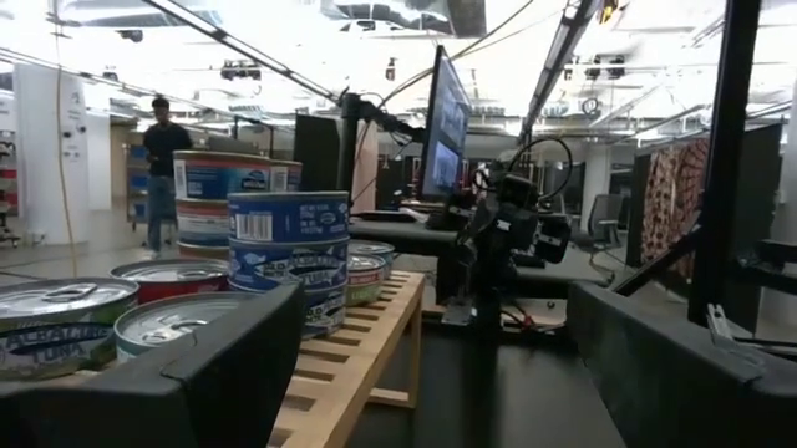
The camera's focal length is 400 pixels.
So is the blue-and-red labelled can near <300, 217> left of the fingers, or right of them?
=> Left.
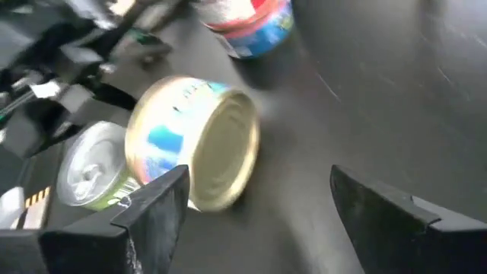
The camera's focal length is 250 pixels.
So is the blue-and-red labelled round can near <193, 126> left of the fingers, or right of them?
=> Left.
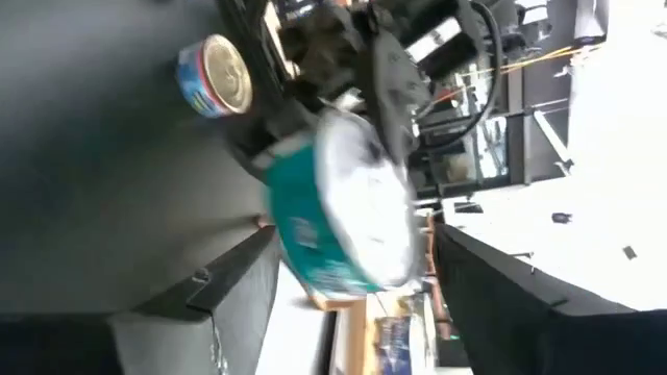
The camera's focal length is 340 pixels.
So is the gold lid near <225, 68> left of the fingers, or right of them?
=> Left.
